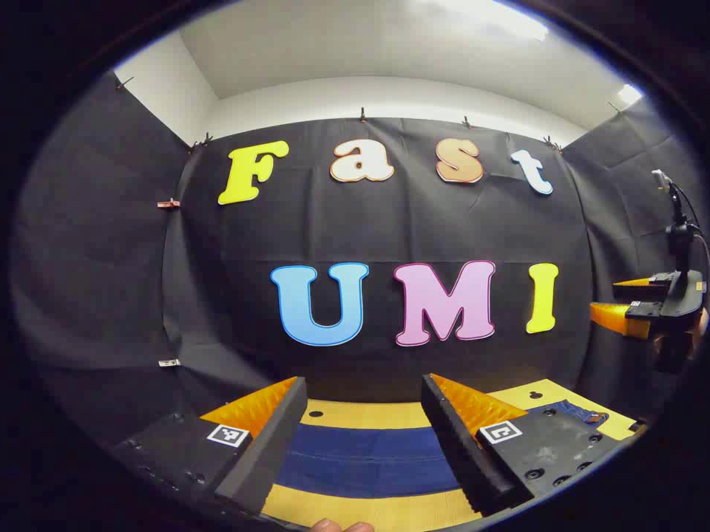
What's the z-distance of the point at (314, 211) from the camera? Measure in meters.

about 0.724 meters

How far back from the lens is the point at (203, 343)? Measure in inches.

about 27.8 inches

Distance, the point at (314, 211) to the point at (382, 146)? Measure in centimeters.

about 35.8 centimeters

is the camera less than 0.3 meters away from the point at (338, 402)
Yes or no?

no

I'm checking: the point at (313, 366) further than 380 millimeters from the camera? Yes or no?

yes

